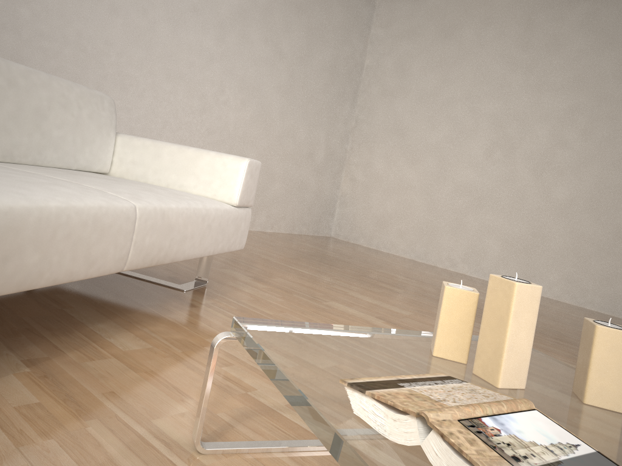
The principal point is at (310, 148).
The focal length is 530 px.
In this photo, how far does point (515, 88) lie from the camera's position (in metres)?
4.69

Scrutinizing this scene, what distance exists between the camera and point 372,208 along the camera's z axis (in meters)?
5.41

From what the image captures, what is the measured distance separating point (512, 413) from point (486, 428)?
0.08 m

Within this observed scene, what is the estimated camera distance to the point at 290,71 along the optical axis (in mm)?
4930

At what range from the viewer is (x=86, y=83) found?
138 inches

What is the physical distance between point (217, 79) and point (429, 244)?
2445mm

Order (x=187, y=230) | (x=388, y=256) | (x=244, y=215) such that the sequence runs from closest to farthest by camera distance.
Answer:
(x=187, y=230) → (x=244, y=215) → (x=388, y=256)

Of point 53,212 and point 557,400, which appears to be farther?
point 53,212

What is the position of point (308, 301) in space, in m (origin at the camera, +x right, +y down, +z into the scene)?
(-0.01, 0.70, 2.41)

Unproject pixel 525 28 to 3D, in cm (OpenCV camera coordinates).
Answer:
(191, -107, 473)

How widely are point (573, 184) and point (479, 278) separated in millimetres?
1105

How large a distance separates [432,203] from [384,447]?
14.8 ft

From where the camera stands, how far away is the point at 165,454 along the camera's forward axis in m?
0.96

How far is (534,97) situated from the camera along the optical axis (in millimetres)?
4567

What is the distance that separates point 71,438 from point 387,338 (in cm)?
62

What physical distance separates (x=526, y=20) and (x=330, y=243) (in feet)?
8.82

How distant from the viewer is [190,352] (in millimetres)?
1488

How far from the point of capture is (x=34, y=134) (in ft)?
6.10

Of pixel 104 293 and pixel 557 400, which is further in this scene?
pixel 104 293

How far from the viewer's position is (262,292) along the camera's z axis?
7.90ft

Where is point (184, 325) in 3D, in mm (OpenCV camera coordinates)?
(-408, 572, 1712)

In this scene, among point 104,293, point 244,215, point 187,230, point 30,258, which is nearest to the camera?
point 30,258
